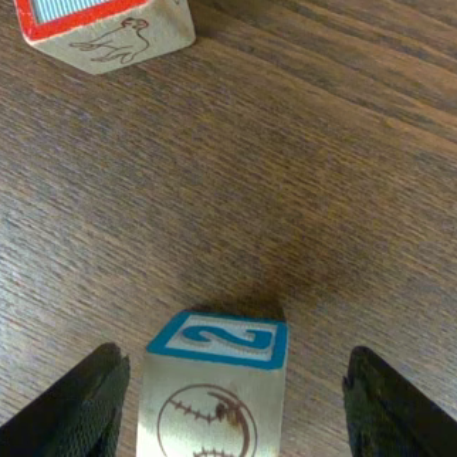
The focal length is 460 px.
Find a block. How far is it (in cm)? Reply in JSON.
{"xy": [216, 355], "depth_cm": 9.5}
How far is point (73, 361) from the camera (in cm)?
13.0
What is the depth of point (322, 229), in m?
0.12
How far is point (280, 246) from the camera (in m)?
0.12
